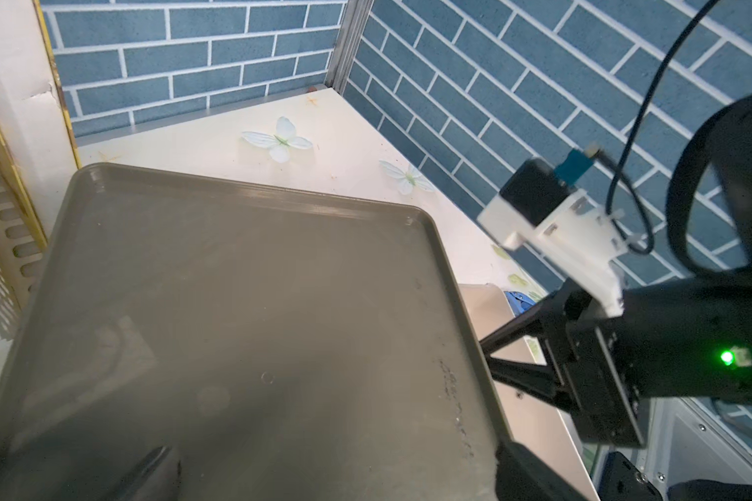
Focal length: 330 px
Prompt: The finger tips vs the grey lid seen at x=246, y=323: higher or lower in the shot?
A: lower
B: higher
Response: A: lower

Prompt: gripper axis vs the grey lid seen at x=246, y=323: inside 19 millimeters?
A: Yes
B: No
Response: B: No

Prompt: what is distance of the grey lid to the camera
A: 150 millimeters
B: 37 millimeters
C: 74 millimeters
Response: A: 150 millimeters

